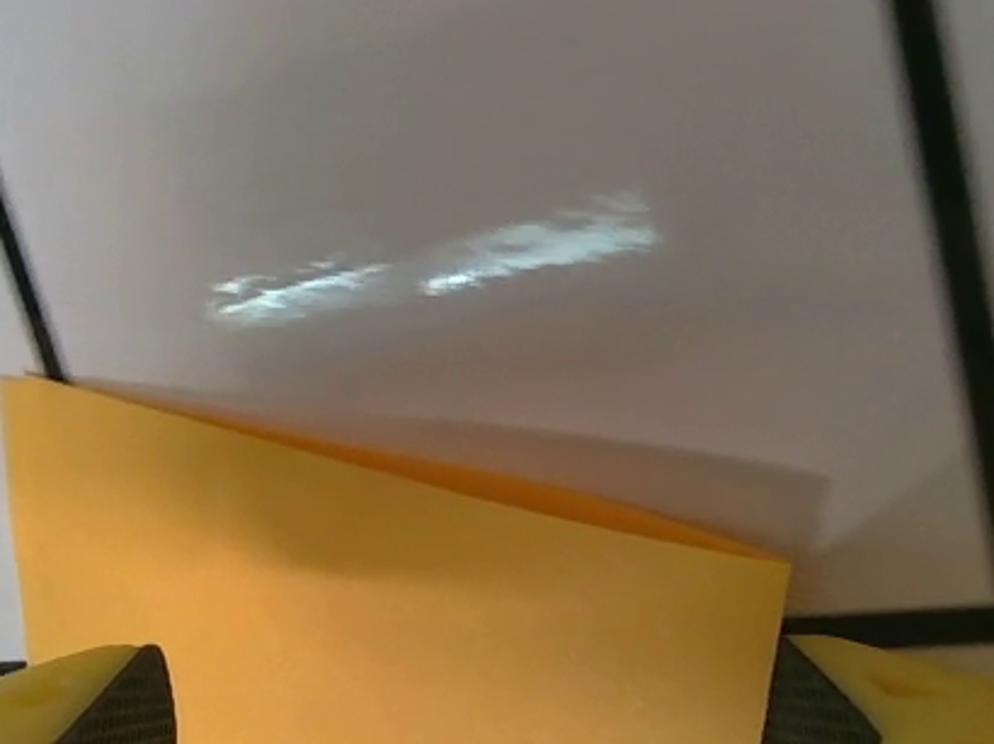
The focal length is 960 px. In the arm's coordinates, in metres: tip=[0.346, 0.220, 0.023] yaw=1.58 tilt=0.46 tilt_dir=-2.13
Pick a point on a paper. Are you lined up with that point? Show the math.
Paper: at (454, 701)
Where the gripper would land: (498, 637)
Gap right in the picture ≈ -0.005 m
Gap up in the picture ≈ -0.009 m
Picture right, in the arm's axes = (cos(yaw), sin(yaw)) = (cos(1.58), sin(1.58)) = (-0.009, 1.000)
Picture up, in the arm's axes = (-sin(yaw), cos(yaw)) = (-1.000, -0.009)
Move = gap right × picture right + gap up × picture up = -0.005 × (-0.009, 1.000) + (-0.009) × (-1.000, -0.009) = (0.009, -0.005) m
Target = tip + move = (0.346, 0.220) + (0.009, -0.005) = (0.355, 0.215) m
Distance to move = √(0.009² + (-0.005)²) = 0.010 m
Lined up (within 0.02 m)? 0.010 < 0.02, so yes
